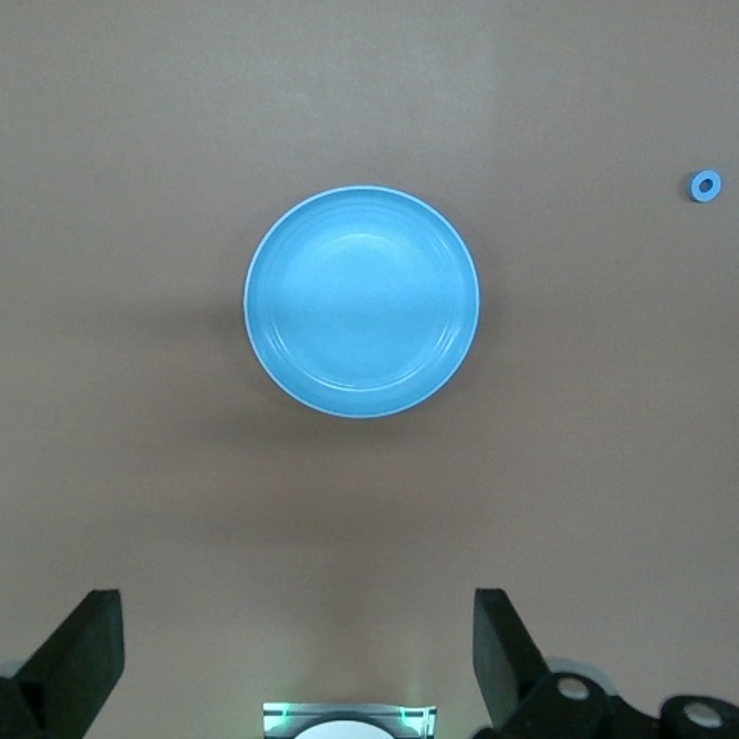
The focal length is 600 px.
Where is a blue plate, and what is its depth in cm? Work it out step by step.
Pixel: (361, 293)
Opposite edges: (245, 301), (478, 301)
Size in pixels = 478 - 245 = 233 px
Physical size ~ 19.6 cm
Depth = focal length * physical size / size in pixels = 600 * 19.6 / 233 = 50.5 cm
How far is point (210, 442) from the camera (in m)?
0.561
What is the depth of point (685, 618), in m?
0.629
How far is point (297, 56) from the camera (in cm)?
46.2
